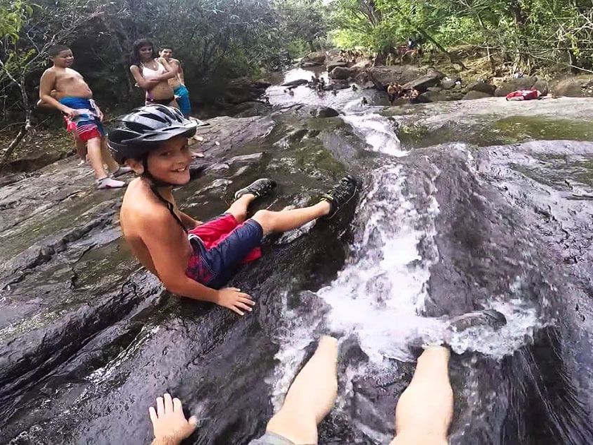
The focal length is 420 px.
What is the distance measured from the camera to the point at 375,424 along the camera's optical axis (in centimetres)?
207

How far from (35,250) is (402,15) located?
15065 millimetres

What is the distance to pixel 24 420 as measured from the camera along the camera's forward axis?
1997mm

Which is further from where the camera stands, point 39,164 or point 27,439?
point 39,164

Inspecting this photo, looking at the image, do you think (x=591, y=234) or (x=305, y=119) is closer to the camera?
(x=591, y=234)

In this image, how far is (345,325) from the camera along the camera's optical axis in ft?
8.81

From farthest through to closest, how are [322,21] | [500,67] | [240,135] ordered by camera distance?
[322,21] → [500,67] → [240,135]

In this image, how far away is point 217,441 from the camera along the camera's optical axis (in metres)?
1.95

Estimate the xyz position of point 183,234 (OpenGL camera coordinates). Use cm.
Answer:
(-70, -7, -251)

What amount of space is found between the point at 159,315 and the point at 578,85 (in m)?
8.82

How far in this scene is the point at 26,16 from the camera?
10018 millimetres

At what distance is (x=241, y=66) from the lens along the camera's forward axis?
16560 mm

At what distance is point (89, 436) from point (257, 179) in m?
3.14

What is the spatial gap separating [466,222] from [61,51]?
526cm

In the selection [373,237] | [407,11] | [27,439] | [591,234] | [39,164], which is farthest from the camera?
[407,11]

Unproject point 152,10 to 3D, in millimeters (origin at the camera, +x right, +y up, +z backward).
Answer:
(-4488, 6578, -12583)

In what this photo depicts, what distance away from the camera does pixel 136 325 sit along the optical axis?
8.53 feet

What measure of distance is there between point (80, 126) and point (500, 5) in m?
10.7

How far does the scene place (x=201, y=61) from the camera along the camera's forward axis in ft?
47.4

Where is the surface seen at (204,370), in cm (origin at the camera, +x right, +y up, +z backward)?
(-52, -83, -230)

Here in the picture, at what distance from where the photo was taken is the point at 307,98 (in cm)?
1582

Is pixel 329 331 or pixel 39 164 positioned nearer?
pixel 329 331

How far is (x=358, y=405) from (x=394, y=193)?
2.20 metres
